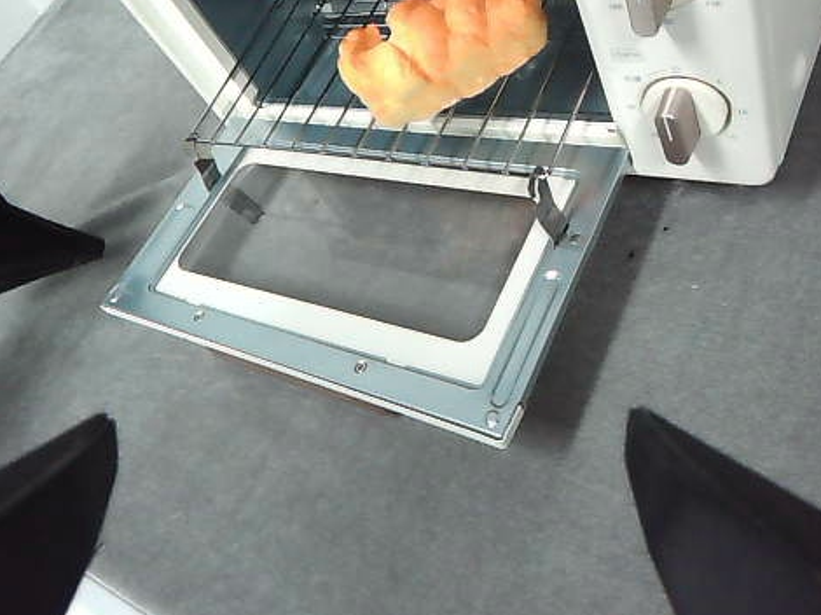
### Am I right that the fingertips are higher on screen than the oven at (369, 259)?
No.

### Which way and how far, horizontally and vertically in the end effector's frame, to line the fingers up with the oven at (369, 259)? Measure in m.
0.001 meters to the left / 0.111 meters down.

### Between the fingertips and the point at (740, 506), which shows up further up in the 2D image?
The fingertips.

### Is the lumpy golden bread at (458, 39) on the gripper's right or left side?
Right.

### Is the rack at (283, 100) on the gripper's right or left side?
Left.

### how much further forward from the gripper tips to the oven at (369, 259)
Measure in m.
Around 0.347 meters.

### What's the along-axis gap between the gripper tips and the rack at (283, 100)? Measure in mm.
Around 441 millimeters.

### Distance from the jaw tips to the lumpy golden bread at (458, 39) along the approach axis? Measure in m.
Around 0.288 meters.

